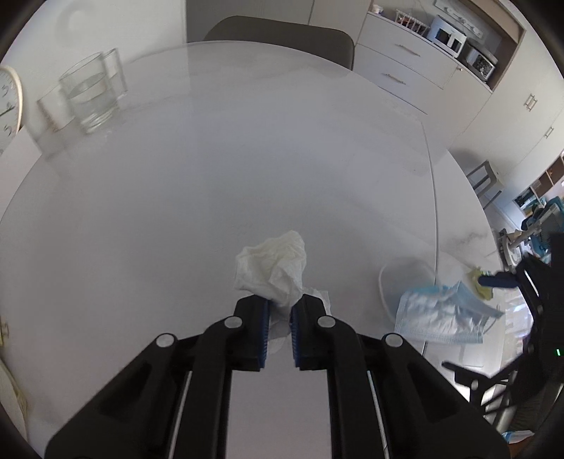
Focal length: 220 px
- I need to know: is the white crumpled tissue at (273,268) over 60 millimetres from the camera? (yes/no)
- Yes
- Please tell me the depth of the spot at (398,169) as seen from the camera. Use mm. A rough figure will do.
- Approx. 281 millimetres
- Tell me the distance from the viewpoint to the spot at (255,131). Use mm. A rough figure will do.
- Approx. 268 millimetres
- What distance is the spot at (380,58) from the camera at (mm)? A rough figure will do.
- Approx. 1168 millimetres
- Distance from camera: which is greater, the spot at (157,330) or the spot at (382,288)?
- The spot at (382,288)
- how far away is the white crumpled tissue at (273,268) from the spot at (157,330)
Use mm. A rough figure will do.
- Approx. 134 millimetres
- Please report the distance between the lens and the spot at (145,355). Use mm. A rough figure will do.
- Approx. 55 millimetres
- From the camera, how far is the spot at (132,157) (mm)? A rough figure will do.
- Approx. 225 millimetres
